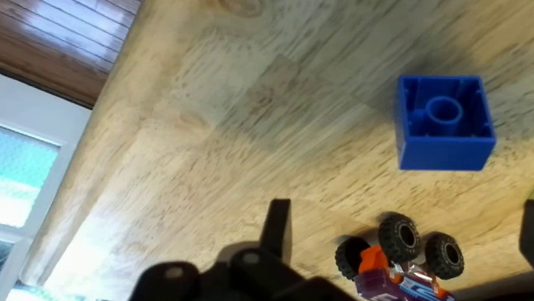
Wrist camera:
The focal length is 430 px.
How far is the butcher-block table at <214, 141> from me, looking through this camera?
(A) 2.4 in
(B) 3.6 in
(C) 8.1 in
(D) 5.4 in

(C)

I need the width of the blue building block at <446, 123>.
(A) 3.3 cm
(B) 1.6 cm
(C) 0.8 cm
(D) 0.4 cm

(A)

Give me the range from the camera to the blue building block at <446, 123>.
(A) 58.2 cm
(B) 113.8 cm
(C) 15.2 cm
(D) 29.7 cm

(C)

